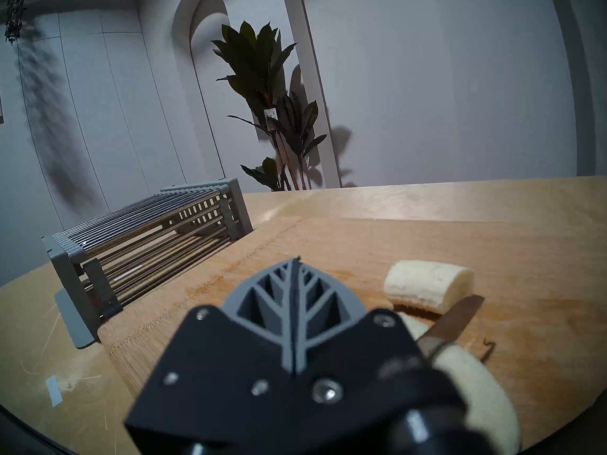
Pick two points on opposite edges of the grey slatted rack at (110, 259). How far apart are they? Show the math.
True size ≈ 22.3 cm
Opposite edges: (65, 290), (248, 217)
Apparent size = √((248 − 65)² + (290 − 217)²) = 197 px
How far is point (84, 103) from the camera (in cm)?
192.4
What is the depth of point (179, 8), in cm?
195.2
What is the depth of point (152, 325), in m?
0.19
